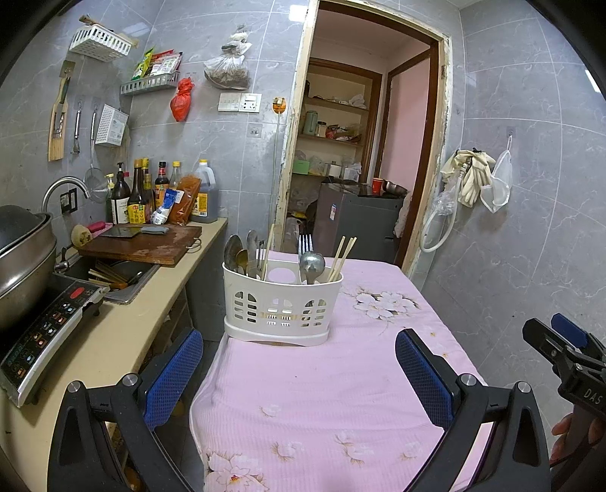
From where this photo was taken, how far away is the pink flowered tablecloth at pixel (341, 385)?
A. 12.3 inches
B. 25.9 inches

A. 12.3 inches

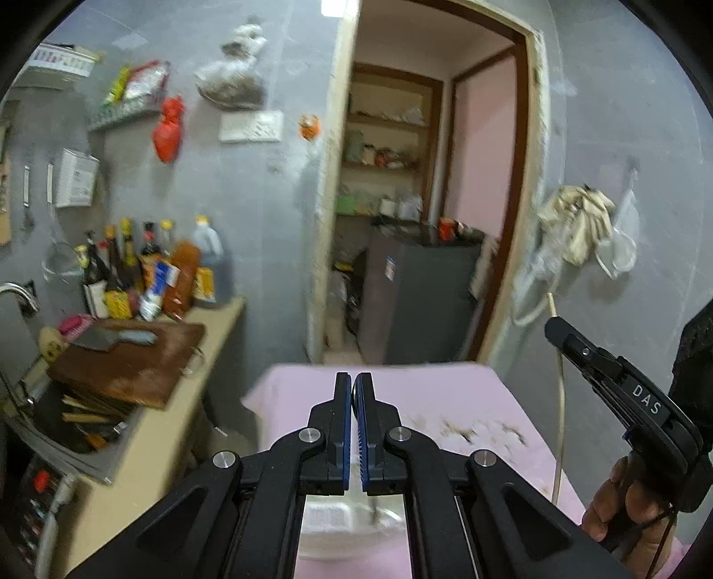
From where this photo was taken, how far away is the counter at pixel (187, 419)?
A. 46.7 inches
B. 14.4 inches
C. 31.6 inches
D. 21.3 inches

B. 14.4 inches

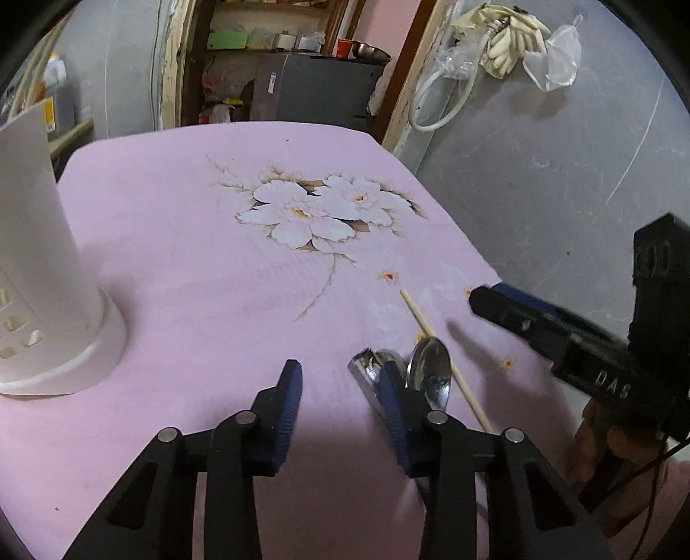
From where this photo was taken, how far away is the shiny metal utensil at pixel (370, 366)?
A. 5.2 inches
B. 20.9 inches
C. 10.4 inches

A. 5.2 inches

